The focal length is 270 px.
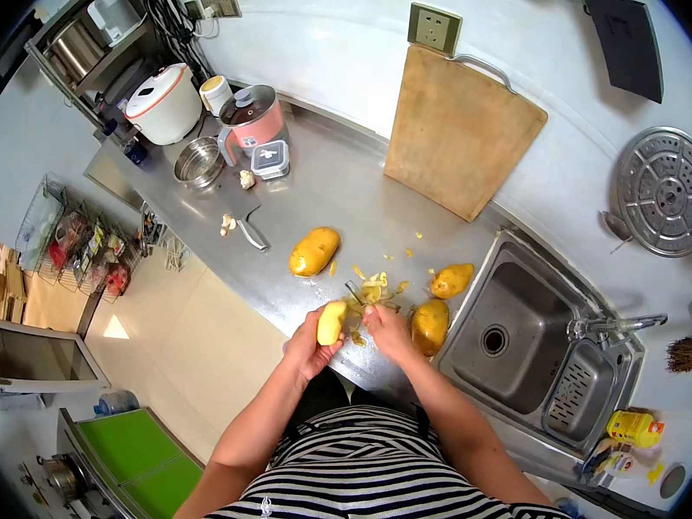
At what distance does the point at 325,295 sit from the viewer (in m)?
0.594

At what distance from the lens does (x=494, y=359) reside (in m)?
0.712

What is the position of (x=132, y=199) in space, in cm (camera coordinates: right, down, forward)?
(-131.7, -36.9, 121.6)

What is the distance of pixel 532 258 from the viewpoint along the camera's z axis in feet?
1.929

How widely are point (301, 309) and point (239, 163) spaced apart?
47.6 centimetres

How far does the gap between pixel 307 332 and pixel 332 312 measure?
0.054m

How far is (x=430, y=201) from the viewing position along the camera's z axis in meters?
0.658

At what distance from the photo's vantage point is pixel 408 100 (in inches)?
17.22

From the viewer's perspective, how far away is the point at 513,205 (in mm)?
527

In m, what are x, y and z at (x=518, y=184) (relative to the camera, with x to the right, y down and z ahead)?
(0.368, -0.161, 0.466)

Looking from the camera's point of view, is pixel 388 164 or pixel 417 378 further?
pixel 388 164

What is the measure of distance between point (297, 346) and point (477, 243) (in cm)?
52.8

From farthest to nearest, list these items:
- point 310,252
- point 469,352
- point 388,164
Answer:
point 469,352 > point 388,164 > point 310,252

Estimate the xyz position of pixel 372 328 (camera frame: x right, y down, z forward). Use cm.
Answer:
(4.5, 11.9, 44.8)

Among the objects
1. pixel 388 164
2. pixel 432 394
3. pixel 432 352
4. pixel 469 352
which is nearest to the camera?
pixel 432 394

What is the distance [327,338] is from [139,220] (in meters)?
1.597

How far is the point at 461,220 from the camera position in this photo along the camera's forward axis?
25.65 inches

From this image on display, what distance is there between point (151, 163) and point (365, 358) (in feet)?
3.409

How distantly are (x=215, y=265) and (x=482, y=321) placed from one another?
2.586ft

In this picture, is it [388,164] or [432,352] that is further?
[388,164]

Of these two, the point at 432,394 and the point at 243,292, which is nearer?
the point at 432,394

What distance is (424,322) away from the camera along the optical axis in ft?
1.653

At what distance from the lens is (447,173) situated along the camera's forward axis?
546 millimetres
